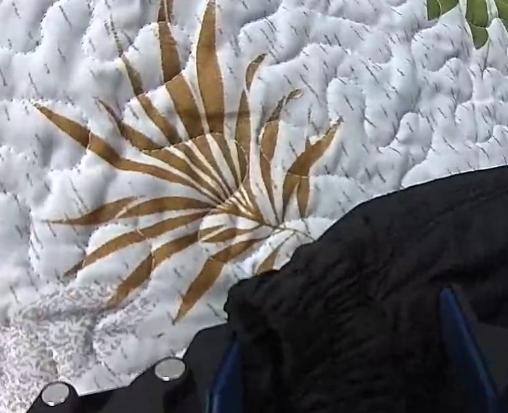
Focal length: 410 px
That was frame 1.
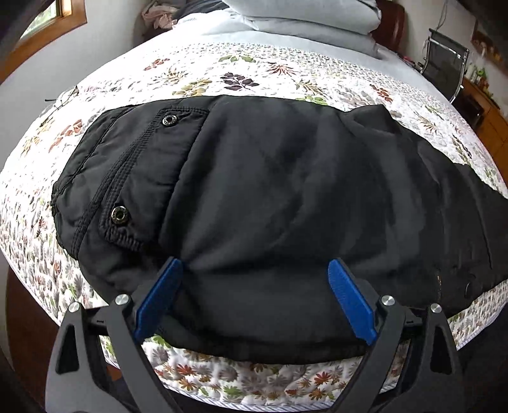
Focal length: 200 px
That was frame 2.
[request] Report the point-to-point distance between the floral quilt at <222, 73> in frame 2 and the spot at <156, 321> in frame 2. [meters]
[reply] 0.396 m
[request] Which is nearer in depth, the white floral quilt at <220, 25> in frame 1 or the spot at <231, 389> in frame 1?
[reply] The spot at <231, 389> in frame 1
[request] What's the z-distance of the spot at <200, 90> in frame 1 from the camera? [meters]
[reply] 0.122 m
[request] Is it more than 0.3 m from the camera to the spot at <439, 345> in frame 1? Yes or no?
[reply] No
